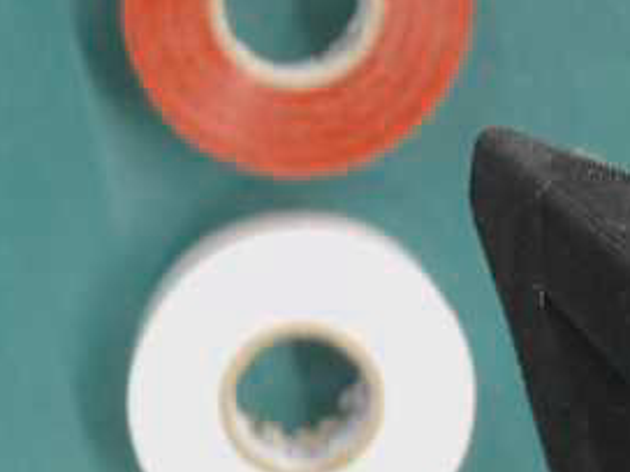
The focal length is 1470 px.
(1) Please estimate how far point (603, 269) lies from the white tape roll at (304, 389). Use cm. Number only.
Solution: 22.6
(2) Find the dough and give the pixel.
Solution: not in the image
